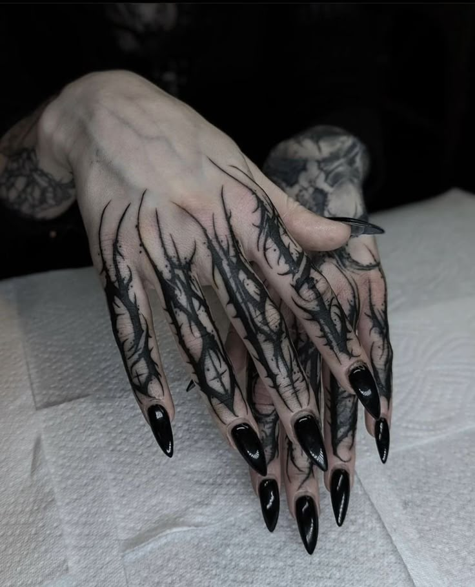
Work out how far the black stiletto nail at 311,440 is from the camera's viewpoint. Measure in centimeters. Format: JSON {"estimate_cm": 32.2}
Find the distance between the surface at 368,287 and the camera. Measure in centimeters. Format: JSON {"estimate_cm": 38.5}
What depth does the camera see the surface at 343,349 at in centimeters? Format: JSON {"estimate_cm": 33.6}
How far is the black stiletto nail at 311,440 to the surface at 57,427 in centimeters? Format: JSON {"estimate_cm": 12.5}
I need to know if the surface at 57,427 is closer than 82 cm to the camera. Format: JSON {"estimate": true}
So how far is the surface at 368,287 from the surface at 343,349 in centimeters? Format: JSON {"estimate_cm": 5.9}
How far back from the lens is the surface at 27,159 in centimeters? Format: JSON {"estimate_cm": 42.5}
